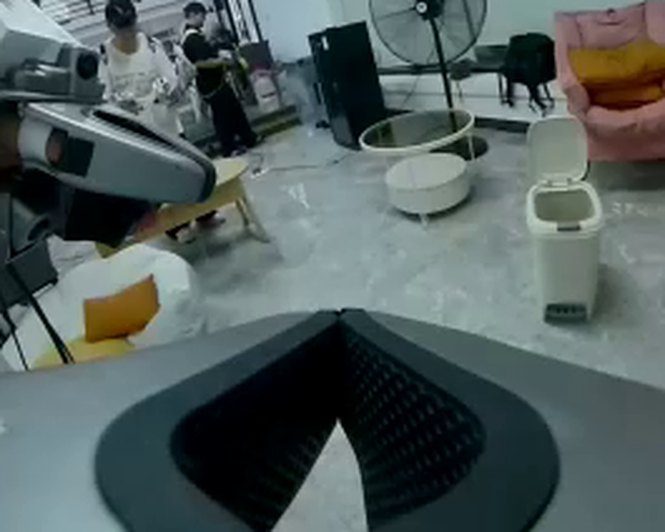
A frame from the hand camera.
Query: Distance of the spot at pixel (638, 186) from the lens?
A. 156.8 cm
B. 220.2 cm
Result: A
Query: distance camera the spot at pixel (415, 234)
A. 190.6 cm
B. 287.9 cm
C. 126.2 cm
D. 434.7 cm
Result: A
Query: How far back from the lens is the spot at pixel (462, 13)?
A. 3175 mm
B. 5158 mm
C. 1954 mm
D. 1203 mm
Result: C
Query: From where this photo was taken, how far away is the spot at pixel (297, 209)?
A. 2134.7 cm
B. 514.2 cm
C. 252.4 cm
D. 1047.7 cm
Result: C
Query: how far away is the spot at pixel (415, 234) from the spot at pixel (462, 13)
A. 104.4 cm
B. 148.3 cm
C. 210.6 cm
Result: B
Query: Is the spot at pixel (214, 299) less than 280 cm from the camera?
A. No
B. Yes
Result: B
